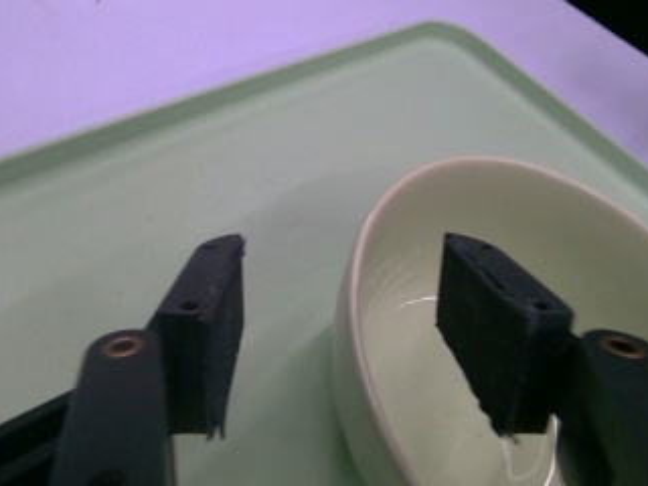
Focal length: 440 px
Where in the image do you see a green tray, and how far from the camera (in cm)? Answer: <69, 252>, 14.5 cm
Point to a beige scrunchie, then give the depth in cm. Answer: no beige scrunchie in this image
The pale green bowl near <614, 264> — depth? Answer: 14.9 cm
